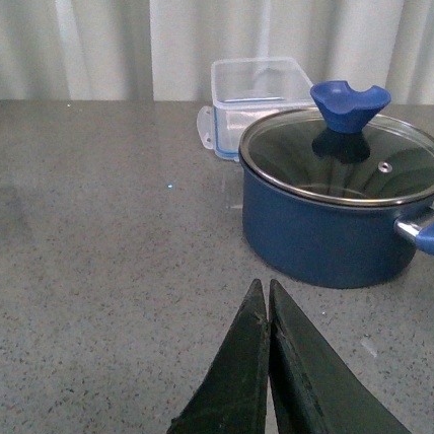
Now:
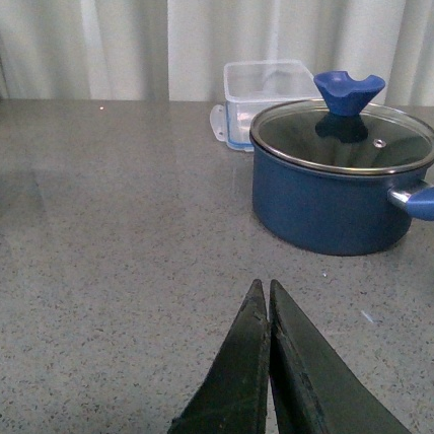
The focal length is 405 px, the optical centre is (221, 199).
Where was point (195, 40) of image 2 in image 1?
[180, 35]
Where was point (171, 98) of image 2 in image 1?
[156, 98]
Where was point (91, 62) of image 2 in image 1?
[69, 60]
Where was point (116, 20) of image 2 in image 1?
[94, 15]
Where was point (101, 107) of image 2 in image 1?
[81, 110]
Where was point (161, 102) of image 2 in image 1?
[145, 103]
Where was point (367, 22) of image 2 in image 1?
[364, 17]
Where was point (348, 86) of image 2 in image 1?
[349, 100]
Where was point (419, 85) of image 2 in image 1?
[418, 83]
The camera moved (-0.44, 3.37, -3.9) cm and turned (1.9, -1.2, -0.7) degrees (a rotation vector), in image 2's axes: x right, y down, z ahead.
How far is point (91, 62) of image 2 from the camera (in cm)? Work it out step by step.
Same point in image 1: (69, 60)
Lens distortion: small
Corrected for the turn = (69, 60) rotated by (-1.9, 1.2, 0.7) degrees = (82, 74)
Parallax in y = 74 - 62 = 12 px
Pixels from centre = 74 - 199 = -125 px
Depth = (focal length * move down - pixels from centre * move ahead) / parallax = (405 * 3.37 - (-125) * (-3.9)) / 12 = (1364.85 - 487.5) / 12 = 877.35 / 12 = 73.1 cm
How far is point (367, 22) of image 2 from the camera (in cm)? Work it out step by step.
Same point in image 1: (364, 17)
Lens distortion: small
Corrected for the turn = (364, 17) rotated by (-1.9, 1.2, 0.7) degrees = (374, 33)
Parallax in y = 33 - 22 = 11 px
Pixels from centre = 33 - 199 = -166 px
Depth = (focal length * move down - pixels from centre * move ahead) / parallax = (405 * 3.37 - (-166) * (-3.9)) / 11 = (1364.85 - 647.4) / 11 = 717.45 / 11 = 65.2 cm
